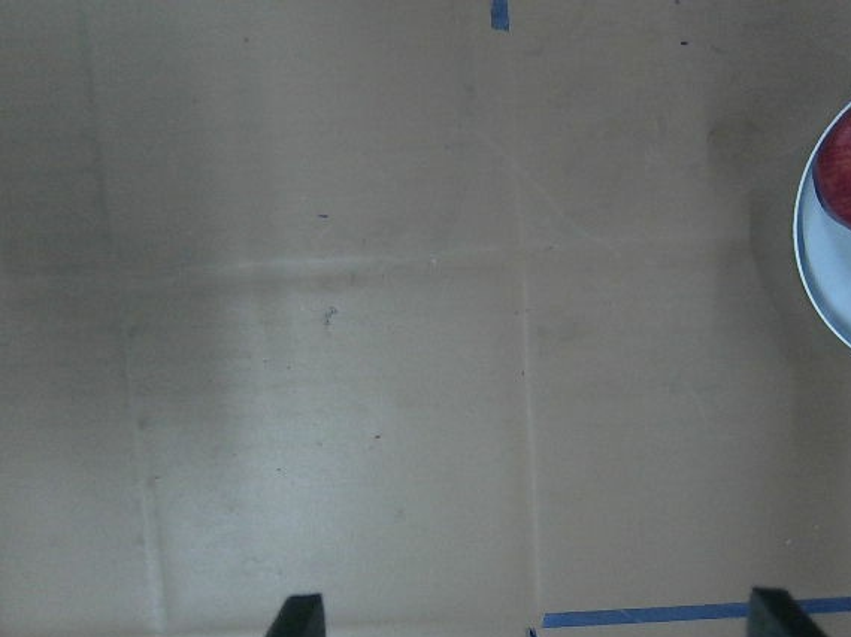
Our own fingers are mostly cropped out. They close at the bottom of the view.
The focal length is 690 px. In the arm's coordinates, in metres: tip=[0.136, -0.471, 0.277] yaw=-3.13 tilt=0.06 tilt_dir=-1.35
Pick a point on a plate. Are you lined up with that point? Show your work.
Plate: pixel (838, 282)
Where the gripper would land: (507, 427)
Error right in the picture ≈ 0.200 m
Error up in the picture ≈ 0.087 m
Picture right, in the arm's axes = (cos(yaw), sin(yaw)) = (cos(-3.13), sin(-3.13)) = (-1.000, -0.012)
Picture up, in the arm's axes = (-sin(yaw), cos(yaw)) = (0.012, -1.000)
Move = error right × picture right + error up × picture up = 0.200 × (-1.000, -0.012) + 0.087 × (0.012, -1.000) = (-0.199, -0.089) m
Target = tip + move = (0.136, -0.471) + (-0.199, -0.089) = (-0.063, -0.560) m
Distance to move = √((-0.199)² + (-0.089)²) = 0.218 m
Lined up (within 0.02 m)? 0.218 ≥ 0.02, so no
